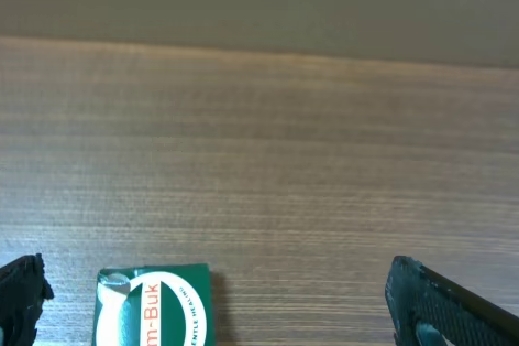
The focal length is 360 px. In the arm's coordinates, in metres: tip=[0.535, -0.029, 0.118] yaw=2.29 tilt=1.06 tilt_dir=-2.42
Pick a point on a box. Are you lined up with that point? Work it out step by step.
Box: pixel (153, 298)
Spot straight below the gripper: (213, 331)
Gap right in the picture ≈ -0.032 m
Gap up in the picture ≈ 0.015 m
Picture right, in the arm's axes = (cos(yaw), sin(yaw)) = (cos(2.29), sin(2.29)) = (-0.659, 0.752)
Picture up, in the arm's axes = (-sin(yaw), cos(yaw)) = (-0.752, -0.659)
Move = gap right × picture right + gap up × picture up = -0.032 × (-0.659, 0.752) + 0.015 × (-0.752, -0.659) = (0.010, -0.034) m
Target = tip + move = (0.535, -0.029) + (0.010, -0.034) = (0.545, -0.063) m
Distance to move = √(0.010² + (-0.034)²) = 0.035 m
Lined up (within 0.02 m)? 0.035 ≥ 0.02, so no
